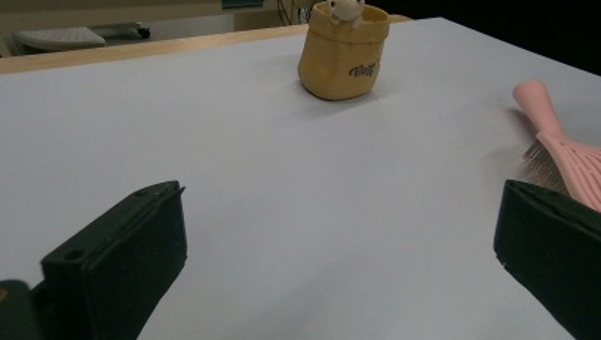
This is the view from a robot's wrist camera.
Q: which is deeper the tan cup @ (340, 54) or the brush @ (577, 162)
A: tan cup
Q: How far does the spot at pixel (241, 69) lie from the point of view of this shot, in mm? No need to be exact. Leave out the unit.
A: 364
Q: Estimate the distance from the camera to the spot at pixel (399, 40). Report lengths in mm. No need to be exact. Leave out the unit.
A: 511
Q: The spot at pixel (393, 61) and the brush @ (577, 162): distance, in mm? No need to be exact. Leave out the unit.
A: 258
